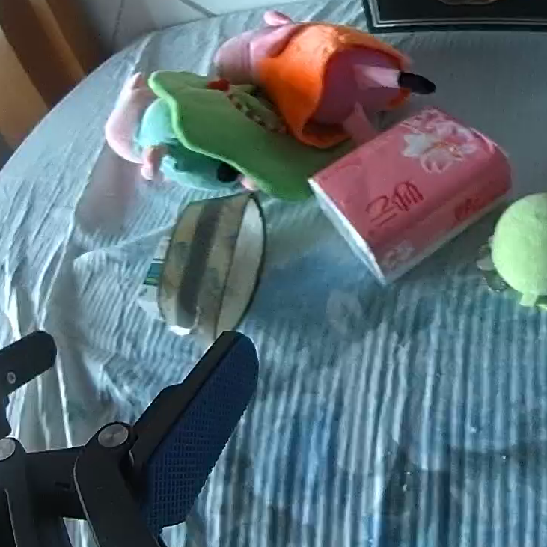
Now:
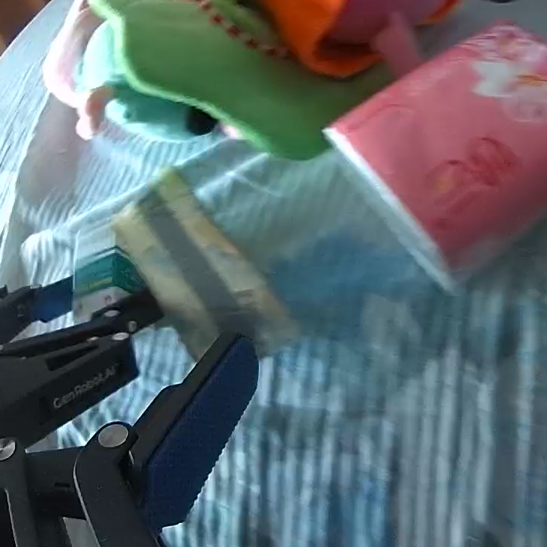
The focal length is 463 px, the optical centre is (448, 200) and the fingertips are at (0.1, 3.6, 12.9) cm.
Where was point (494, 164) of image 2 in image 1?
[409, 198]
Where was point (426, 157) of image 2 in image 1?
[366, 195]
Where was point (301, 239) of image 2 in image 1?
[291, 256]
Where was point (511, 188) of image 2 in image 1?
[418, 212]
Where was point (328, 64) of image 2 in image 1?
[313, 138]
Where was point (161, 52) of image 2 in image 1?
[201, 125]
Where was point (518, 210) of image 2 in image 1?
[428, 229]
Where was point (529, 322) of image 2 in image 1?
[437, 306]
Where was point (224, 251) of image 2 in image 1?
[238, 264]
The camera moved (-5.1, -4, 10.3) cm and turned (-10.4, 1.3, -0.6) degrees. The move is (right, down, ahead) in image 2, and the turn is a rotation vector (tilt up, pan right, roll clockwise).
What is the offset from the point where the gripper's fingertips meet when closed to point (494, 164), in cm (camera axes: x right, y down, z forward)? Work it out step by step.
Match in image 1: (409, 198)
Lens distortion: small
Corrected for the turn = (409, 198) rotated by (10.4, -1.3, 0.6) degrees = (398, 112)
Disparity in x = 398 - 494 = -96 px
Pixels from centre = 398 - 448 = -50 px
Depth = (focal length * move right - pixels from centre * move ahead) / disparity = (463 * (-5.1) - (-50) * 10.3) / (-96) = (-2361.3 - (-515)) / (-96) = -1846.3 / (-96) = 19.2 cm
Right of the camera = (x - centre x) * depth / focal length = (494 - 448) * 19.2 / 463 = 1.9 cm
Down from the camera = (y - centre y) * depth / focal length = (164 - 200) * 19.2 / 463 = -1.5 cm
From the fingertips = (right, down, depth) - fingertips = (1.9, -1.5, 19.2) - (0.1, 3.6, 12.9) = (1.8, -5.1, 6.3) cm
If I closed now, would that point be between the fingertips? no
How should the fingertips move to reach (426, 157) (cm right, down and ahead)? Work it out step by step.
Match in image 1: (366, 195)
Lens distortion: small
Corrected for the turn = (366, 195) rotated by (10.4, -1.3, 0.6) degrees = (354, 109)
Disparity in x = 354 - 426 = -72 px
Pixels from centre = 354 - 448 = -94 px
Depth = (focal length * move right - pixels from centre * move ahead) / disparity = (463 * (-5.1) - (-94) * 10.3) / (-72) = (-2361.3 - (-968.2)) / (-72) = -1393.1 / (-72) = 19.3 cm
Right of the camera = (x - centre x) * depth / focal length = (426 - 448) * 19.3 / 463 = -0.9 cm
Down from the camera = (y - centre y) * depth / focal length = (157 - 200) * 19.3 / 463 = -1.8 cm
From the fingertips = (right, down, depth) - fingertips = (-0.9, -1.8, 19.3) - (0.1, 3.6, 12.9) = (-1.0, -5.4, 6.4) cm
If I closed now, would that point be between the fingertips? no
